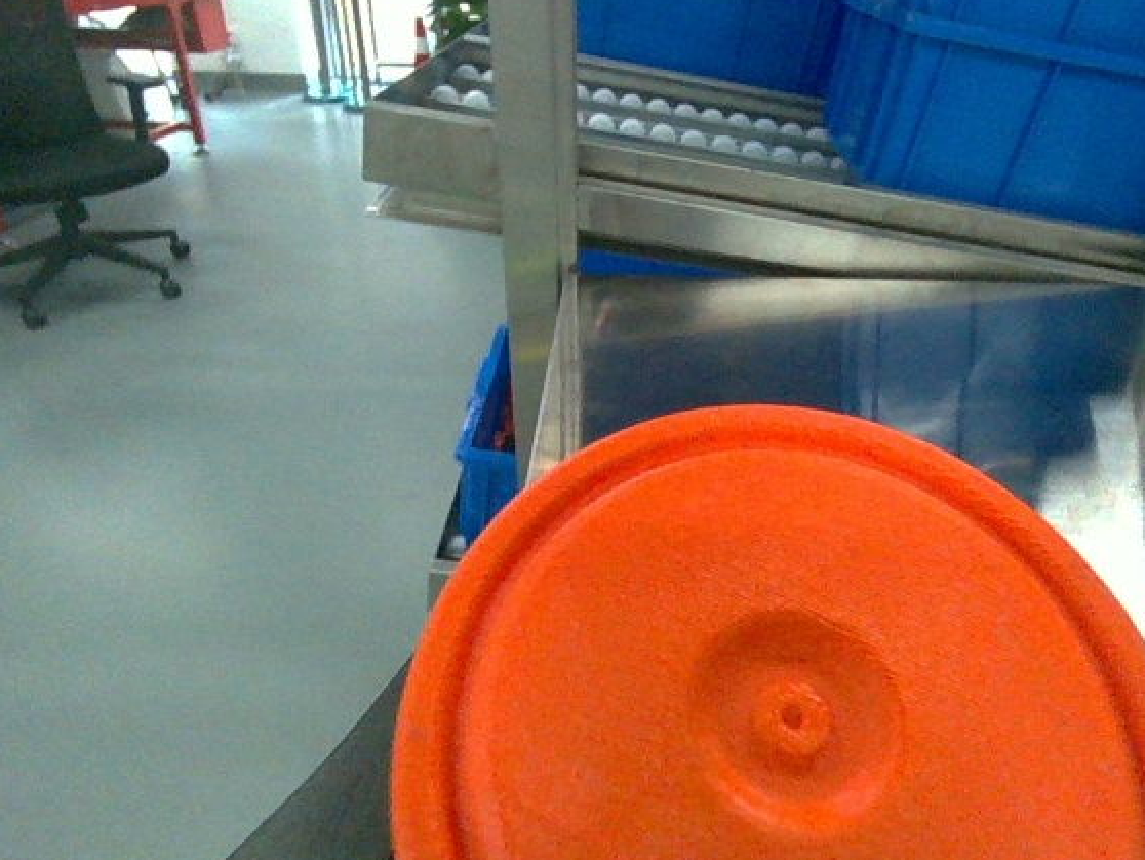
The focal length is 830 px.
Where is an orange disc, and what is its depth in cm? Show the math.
Location: (784, 670)
Edge pixels: (423, 640), (1141, 640)
Apparent span = 1141 − 423 = 718 px
Physical span ≈ 5.9 cm
Distance from the camera = focal length × physical span / apparent span = 830 × 5.9 / 718 = 6.8 cm
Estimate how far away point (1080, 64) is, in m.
0.733
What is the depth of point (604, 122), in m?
0.943
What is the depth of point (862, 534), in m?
0.070
